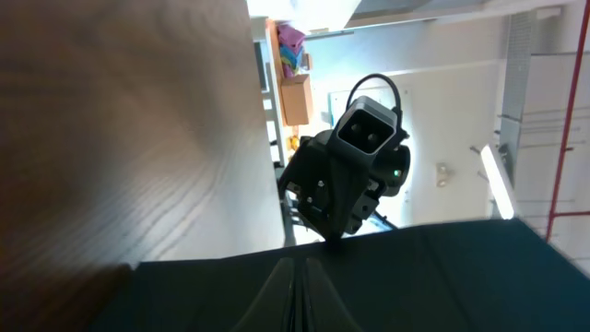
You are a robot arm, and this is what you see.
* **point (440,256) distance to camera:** 0.21m
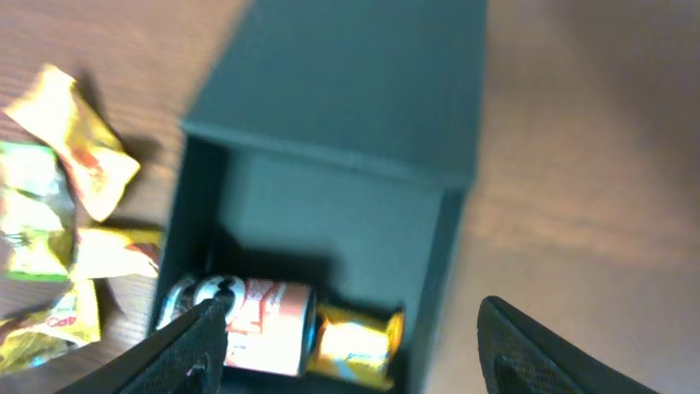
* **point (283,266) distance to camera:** 0.31m
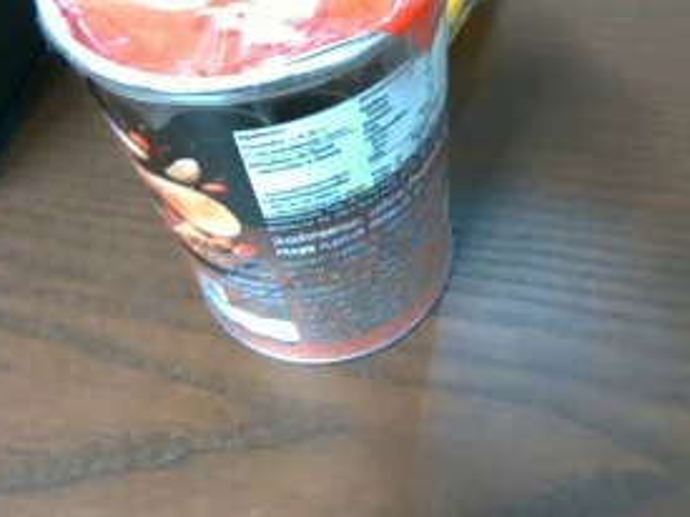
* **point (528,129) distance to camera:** 0.24m
